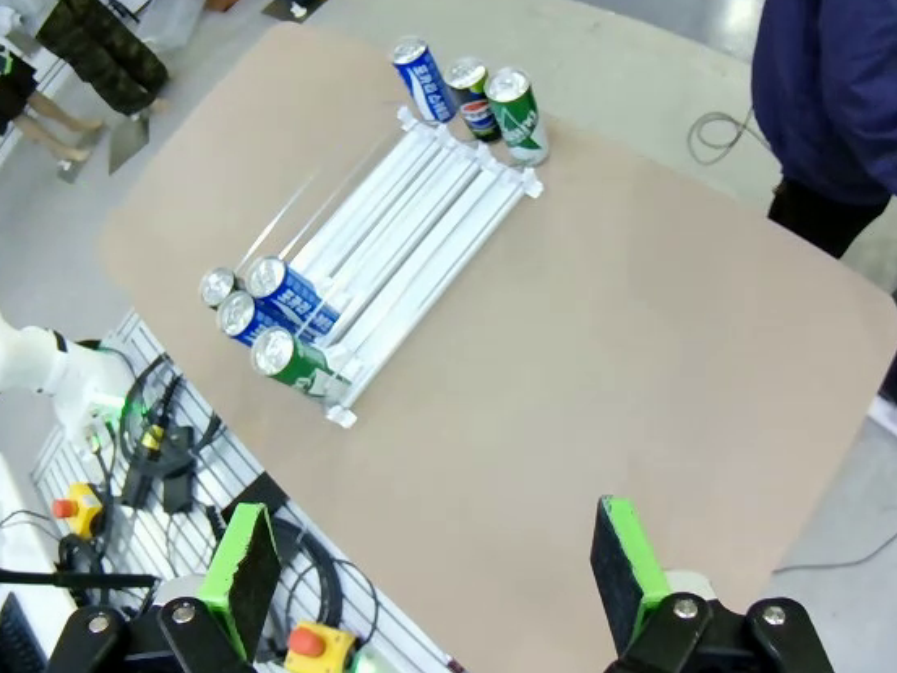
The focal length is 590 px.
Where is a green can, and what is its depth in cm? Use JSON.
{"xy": [281, 357], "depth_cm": 58.2}
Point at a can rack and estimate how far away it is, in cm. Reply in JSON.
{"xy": [393, 247], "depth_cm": 74.9}
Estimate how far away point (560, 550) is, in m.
0.567
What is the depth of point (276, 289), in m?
0.618
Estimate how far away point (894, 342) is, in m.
0.516
